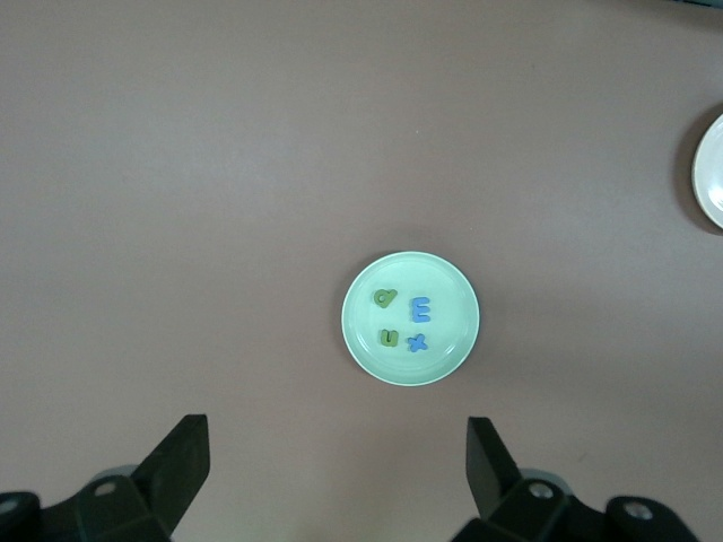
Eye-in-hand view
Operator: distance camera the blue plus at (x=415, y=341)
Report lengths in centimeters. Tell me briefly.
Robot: Around 65.9 centimetres.
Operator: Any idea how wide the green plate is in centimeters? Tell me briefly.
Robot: Roughly 20.1 centimetres.
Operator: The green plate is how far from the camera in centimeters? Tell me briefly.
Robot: About 65.8 centimetres from the camera.
